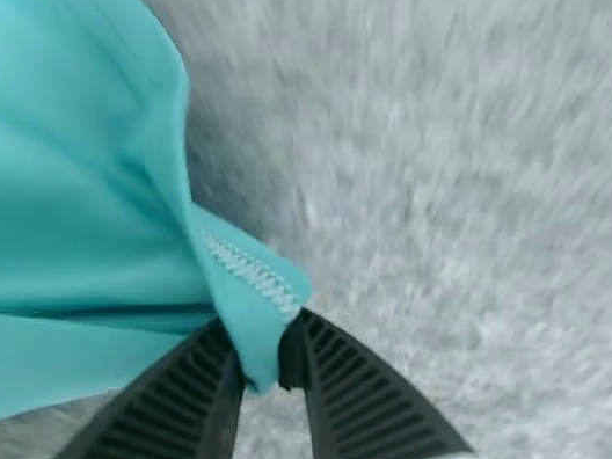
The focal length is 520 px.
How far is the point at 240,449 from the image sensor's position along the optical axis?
0.161m

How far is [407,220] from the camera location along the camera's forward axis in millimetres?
157

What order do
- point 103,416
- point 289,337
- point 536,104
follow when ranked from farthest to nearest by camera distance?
point 536,104 > point 289,337 > point 103,416

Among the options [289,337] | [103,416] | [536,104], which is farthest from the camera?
[536,104]

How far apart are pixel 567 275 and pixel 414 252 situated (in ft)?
0.148

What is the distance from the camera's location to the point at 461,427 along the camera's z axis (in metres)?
0.156

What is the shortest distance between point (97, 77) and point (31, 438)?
0.109 m

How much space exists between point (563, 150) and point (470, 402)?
0.080 m

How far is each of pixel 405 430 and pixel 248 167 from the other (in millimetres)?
95

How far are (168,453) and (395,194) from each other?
98 mm

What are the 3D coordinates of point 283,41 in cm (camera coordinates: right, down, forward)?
(-0.7, -5.8, 16.1)

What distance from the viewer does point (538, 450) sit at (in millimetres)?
155

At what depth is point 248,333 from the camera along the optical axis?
4.69 inches

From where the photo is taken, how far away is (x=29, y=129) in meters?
0.148

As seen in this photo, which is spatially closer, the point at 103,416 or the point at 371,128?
the point at 103,416

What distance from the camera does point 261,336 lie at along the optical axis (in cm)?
12.0

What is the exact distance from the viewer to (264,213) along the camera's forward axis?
6.29 inches

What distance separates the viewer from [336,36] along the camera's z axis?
0.523 feet

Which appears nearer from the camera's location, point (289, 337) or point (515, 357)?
point (289, 337)

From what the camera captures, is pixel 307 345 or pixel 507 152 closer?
pixel 307 345

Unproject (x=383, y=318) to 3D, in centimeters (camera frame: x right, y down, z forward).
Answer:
(2.3, 2.6, 15.8)

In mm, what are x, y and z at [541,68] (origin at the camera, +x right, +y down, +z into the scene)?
(71, -48, 155)

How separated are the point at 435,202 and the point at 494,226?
0.019 m
